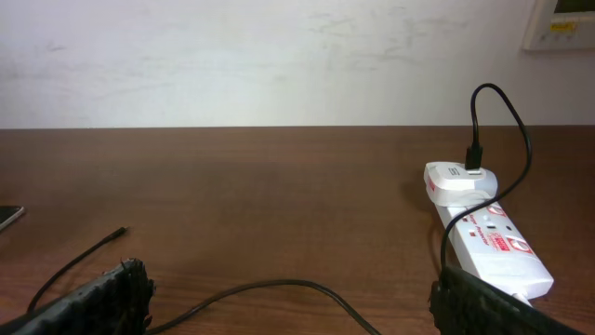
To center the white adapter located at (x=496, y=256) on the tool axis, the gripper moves 18.6cm to the right and 12.0cm down.
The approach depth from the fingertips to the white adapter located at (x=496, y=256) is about 14.8cm.
